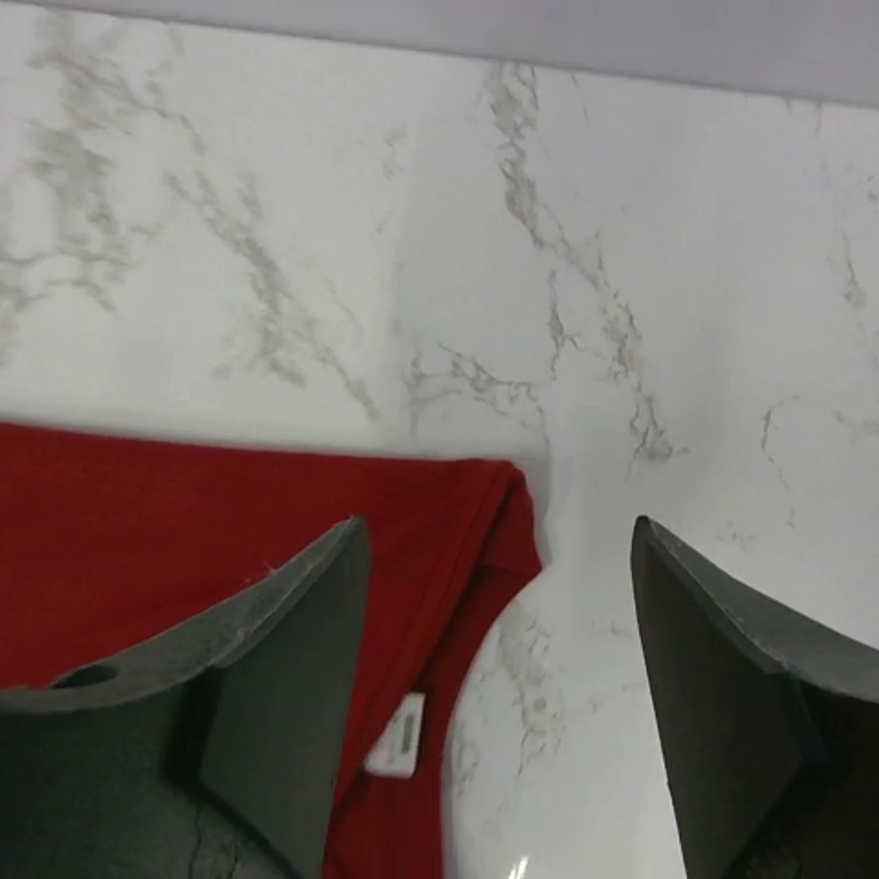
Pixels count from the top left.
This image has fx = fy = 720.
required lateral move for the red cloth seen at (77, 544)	left
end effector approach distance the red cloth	5.1 centimeters
